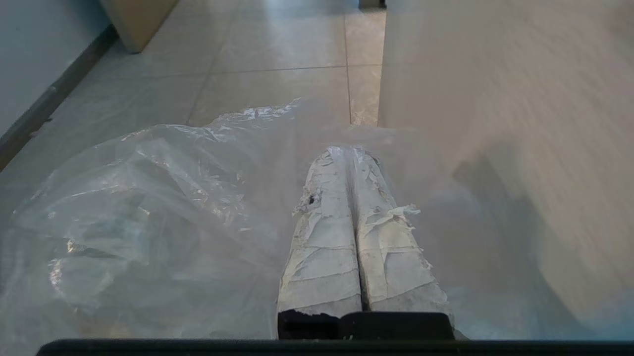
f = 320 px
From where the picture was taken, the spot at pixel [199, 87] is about 53.4in away.
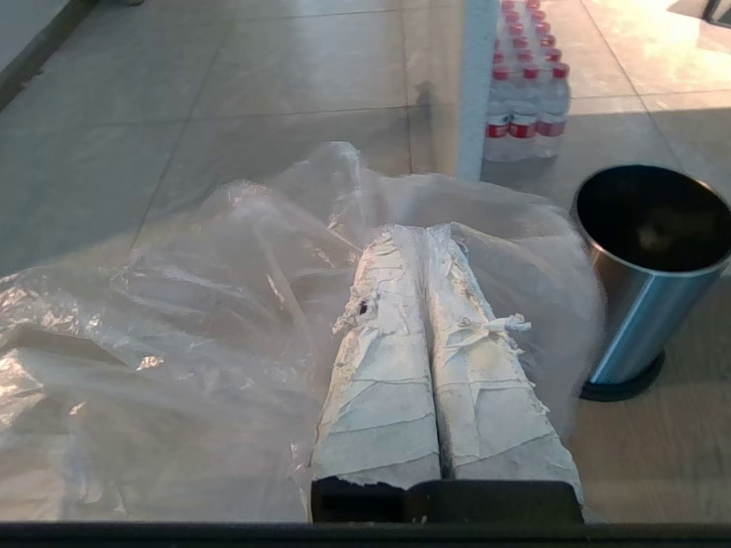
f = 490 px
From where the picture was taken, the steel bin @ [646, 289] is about 22.4in away.
